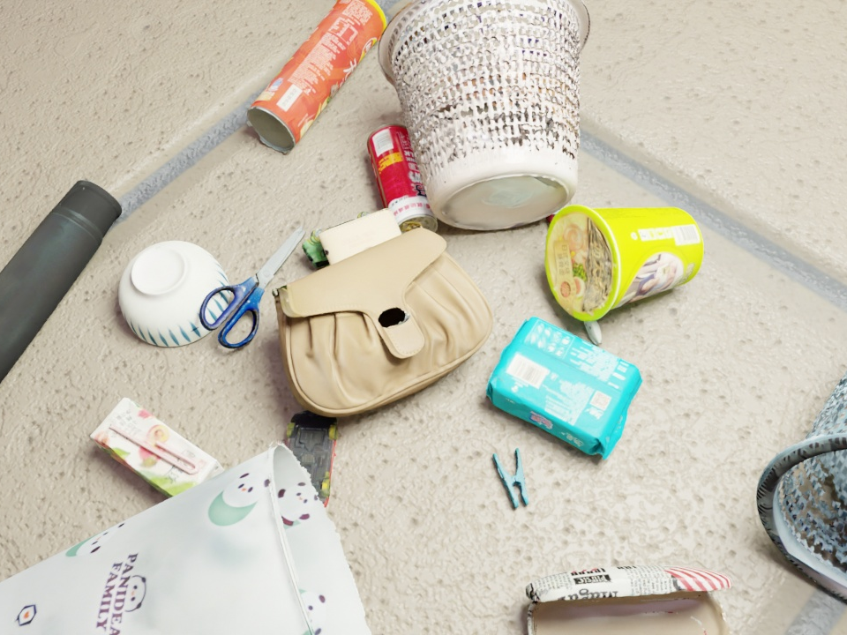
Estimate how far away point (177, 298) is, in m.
0.819
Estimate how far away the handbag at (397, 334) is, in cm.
77.1
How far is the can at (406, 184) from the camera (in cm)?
89.6
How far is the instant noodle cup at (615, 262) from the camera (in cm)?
79.2
